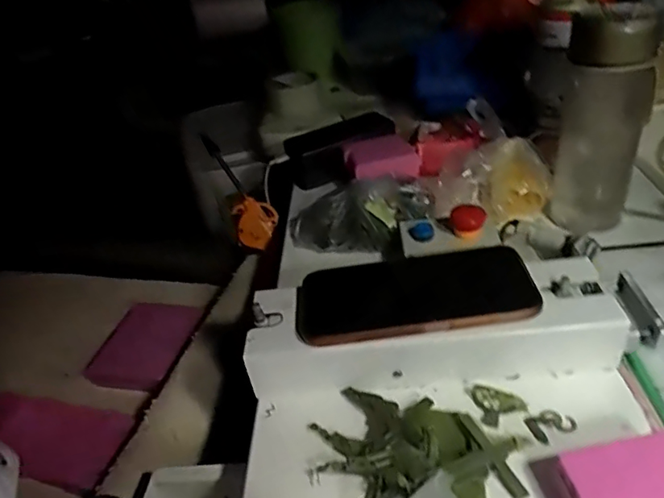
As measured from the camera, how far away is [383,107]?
767 millimetres

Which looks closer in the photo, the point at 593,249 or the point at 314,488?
the point at 314,488

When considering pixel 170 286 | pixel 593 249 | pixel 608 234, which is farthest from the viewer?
pixel 170 286

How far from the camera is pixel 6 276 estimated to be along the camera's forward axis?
31.01 inches

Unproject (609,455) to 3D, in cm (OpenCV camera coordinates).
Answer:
(15.1, 11.3, 28.6)

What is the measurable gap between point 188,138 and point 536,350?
62.7 cm

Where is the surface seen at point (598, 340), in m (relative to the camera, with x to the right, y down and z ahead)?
(0.176, 0.061, 0.347)

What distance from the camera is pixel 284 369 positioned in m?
0.364

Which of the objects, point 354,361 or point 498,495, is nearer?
point 498,495

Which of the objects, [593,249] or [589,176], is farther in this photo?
[589,176]

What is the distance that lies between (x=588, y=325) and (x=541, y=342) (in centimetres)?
3.1

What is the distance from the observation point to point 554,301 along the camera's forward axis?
1.191 ft

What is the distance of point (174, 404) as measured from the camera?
18.39 inches

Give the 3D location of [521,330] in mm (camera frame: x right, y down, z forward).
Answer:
(126, 54, 349)

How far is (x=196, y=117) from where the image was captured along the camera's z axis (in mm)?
1087

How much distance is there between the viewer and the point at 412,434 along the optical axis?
0.326 meters

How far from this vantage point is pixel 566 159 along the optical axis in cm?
50.3

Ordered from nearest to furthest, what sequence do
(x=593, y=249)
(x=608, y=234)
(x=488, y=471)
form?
(x=488, y=471) → (x=593, y=249) → (x=608, y=234)

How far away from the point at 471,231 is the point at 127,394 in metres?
0.416

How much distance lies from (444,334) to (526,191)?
23.2 cm

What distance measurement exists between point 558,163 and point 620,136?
0.196 feet

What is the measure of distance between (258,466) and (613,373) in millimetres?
249

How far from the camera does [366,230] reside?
49.3cm
